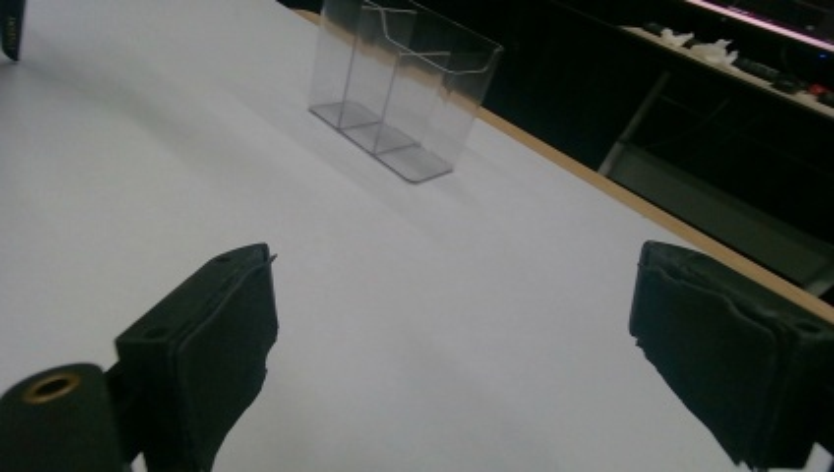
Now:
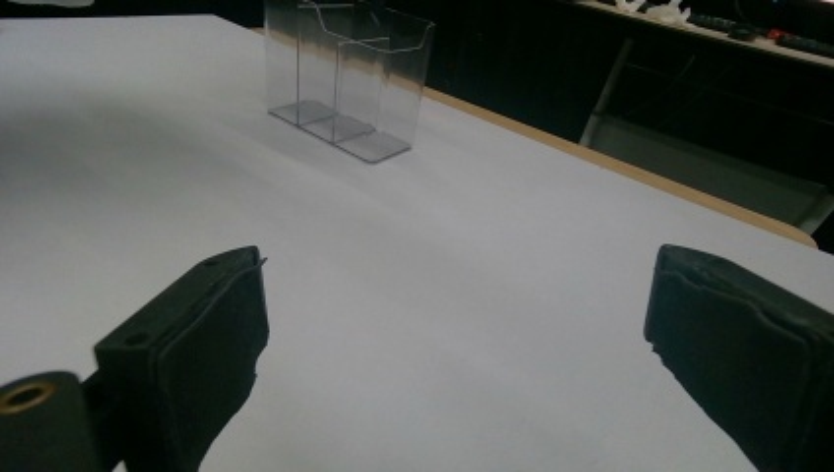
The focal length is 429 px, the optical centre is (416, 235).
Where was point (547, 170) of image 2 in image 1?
[589, 211]
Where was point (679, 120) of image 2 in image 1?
[702, 161]
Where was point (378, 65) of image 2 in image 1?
[438, 78]
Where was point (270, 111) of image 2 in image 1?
[311, 108]
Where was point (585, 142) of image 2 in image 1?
[604, 170]
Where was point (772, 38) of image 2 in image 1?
[813, 93]
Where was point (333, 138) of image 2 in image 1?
[374, 149]
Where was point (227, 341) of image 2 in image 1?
on the gripper
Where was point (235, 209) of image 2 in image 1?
[267, 218]
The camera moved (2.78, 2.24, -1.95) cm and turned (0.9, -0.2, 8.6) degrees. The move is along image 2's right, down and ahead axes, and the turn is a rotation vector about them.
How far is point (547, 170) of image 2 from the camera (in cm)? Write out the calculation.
Match in image 1: (589, 211)
Lens distortion: small
Without the rotation = (589, 211) rotated by (-0.9, 0.2, -8.6) degrees = (585, 192)
Parallax in x = 585 - 547 = 38 px
Pixels from centre = 585 - 416 = 169 px
Depth = (focal length * move right - pixels from centre * move ahead) / parallax = (429 * 2.78 - 169 * (-1.95)) / 38 = (1192.62 - (-329.55)) / 38 = 1522.17 / 38 = 40.1 cm
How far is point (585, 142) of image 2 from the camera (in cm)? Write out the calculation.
Match in image 1: (604, 170)
Lens distortion: small
Without the rotation = (604, 170) rotated by (-0.9, 0.2, -8.6) degrees = (594, 149)
Parallax in x = 594 - 585 = 9 px, too small to triangulate
Estimated depth ≈ 166.2 cm
